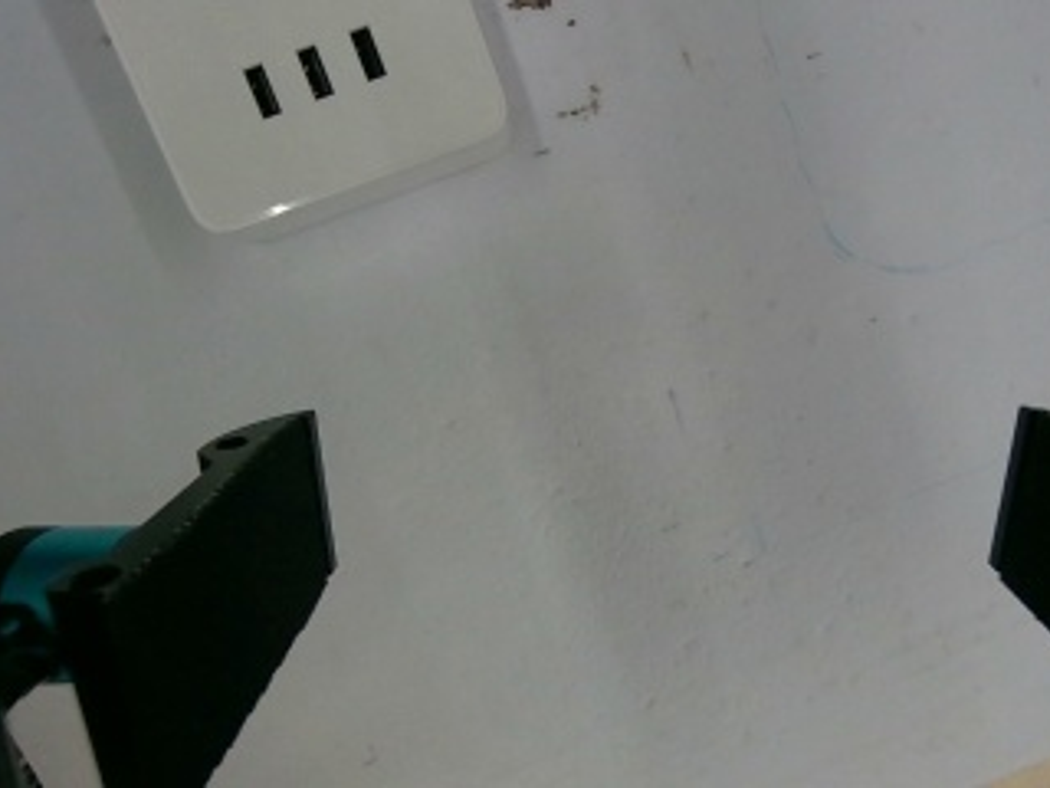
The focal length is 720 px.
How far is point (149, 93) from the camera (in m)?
0.175
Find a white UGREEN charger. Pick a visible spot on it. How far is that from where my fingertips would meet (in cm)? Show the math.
Where the fingertips would meet: pixel (639, 434), depth ~ 11.2 cm
White UGREEN charger: pixel (319, 103), depth ~ 17.9 cm
Forward = object depth - fingertip depth = 17.9 - 11.2 = 6.7 cm
Right of the fingertips ~ -7.5 cm
Down from the fingertips ~ -7.9 cm
Distance = sqrt(forward**2 + right**2 + down**2) = sqrt(6.7**2 + (-7.5)**2 + (-7.9)**2) = 12.8 cm
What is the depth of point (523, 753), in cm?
24.4
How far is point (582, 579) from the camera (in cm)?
23.7
